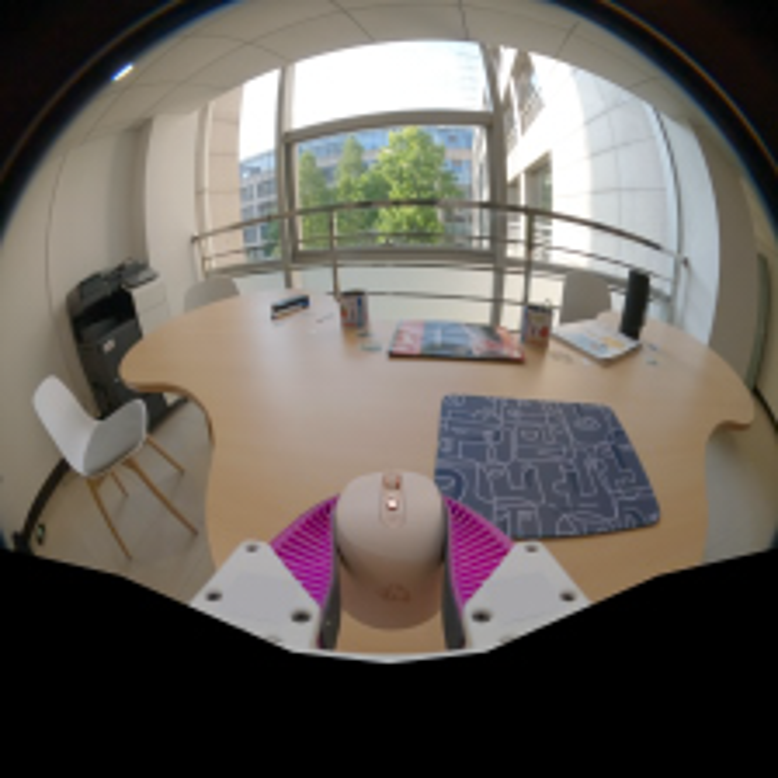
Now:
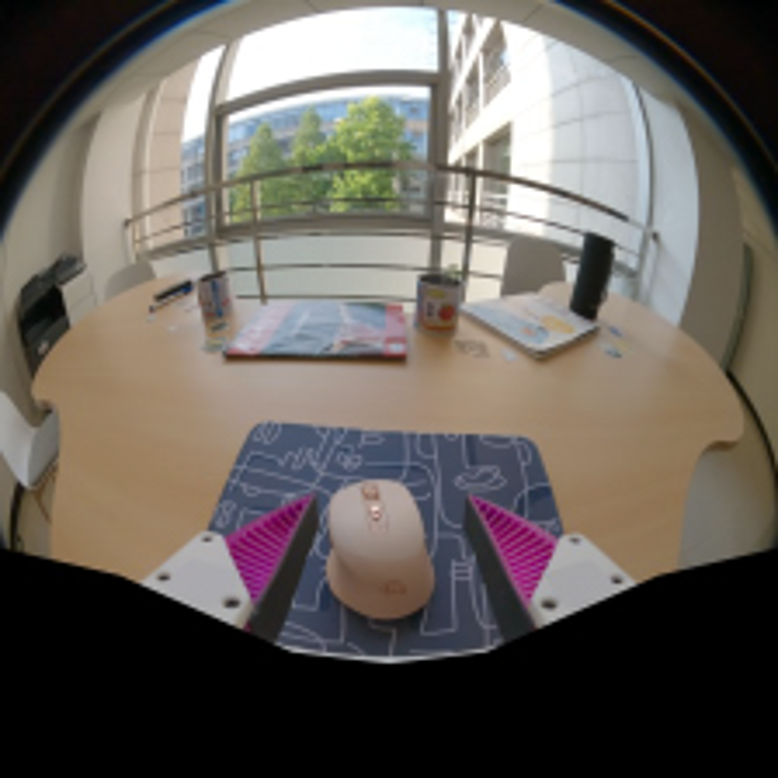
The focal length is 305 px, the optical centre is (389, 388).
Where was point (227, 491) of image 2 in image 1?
[443, 432]
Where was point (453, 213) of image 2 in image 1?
[514, 249]
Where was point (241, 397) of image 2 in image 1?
[421, 380]
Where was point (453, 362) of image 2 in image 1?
[553, 365]
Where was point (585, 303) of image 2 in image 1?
[630, 326]
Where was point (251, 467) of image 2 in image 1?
[454, 418]
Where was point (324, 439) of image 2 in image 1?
[494, 403]
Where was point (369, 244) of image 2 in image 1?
[440, 276]
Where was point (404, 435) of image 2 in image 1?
[540, 401]
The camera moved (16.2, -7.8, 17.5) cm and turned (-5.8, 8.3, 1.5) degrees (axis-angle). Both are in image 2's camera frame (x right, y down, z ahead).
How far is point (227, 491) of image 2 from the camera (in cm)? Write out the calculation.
Match in image 1: (443, 432)
Lens distortion: too large to triangulate
Depth: about 23.8 cm
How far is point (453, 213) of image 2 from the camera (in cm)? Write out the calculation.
Match in image 1: (514, 249)
Lens distortion: too large to triangulate
Depth: about 156.4 cm
